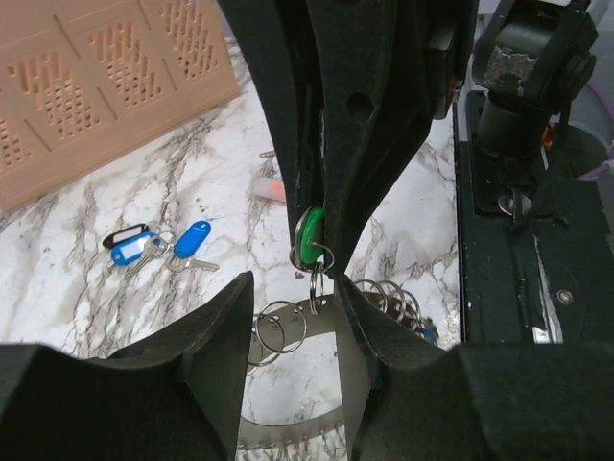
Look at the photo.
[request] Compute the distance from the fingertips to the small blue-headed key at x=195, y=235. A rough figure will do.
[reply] 0.26 m.
